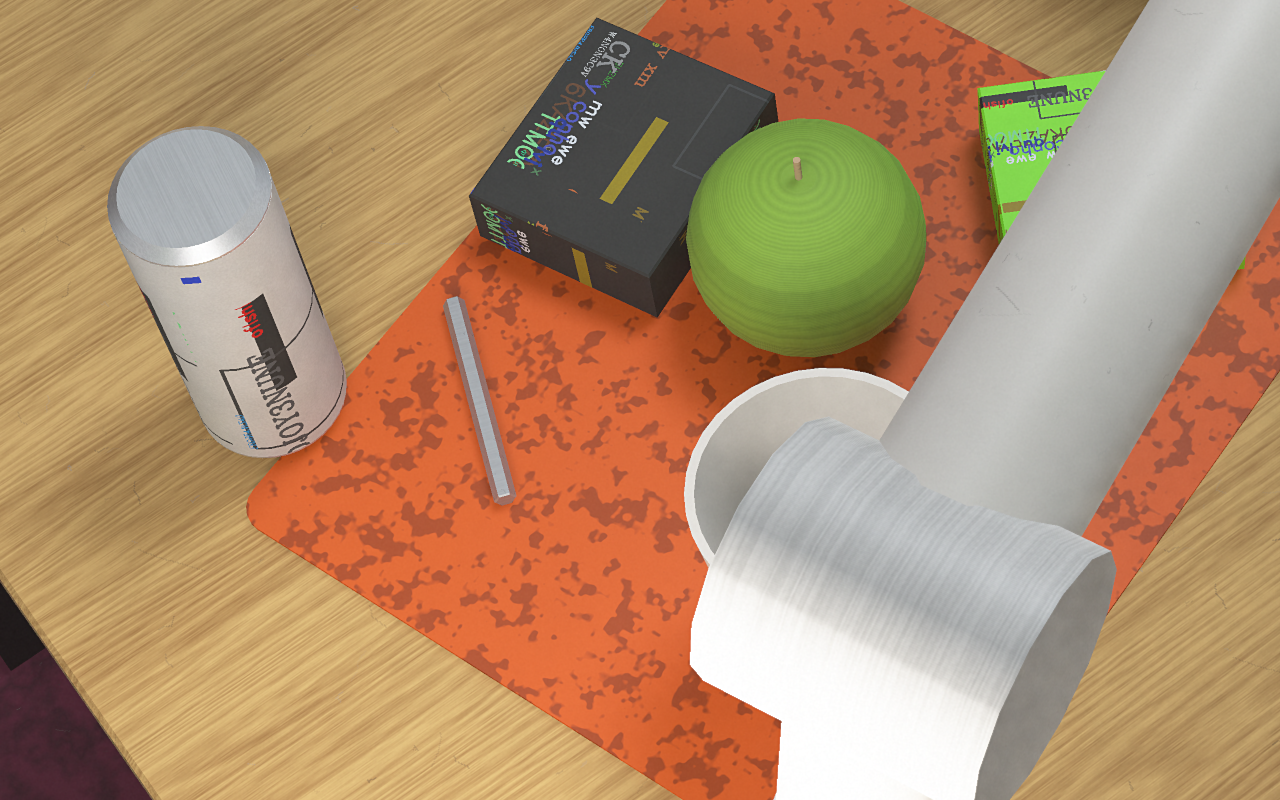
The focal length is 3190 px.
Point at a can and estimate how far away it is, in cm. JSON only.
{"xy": [228, 289], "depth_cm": 101.7}
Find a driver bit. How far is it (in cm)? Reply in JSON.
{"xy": [479, 401], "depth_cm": 110.8}
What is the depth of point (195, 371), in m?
1.06
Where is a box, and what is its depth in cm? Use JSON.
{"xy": [616, 164], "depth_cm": 112.6}
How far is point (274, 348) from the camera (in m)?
1.05
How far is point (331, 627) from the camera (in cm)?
108.0
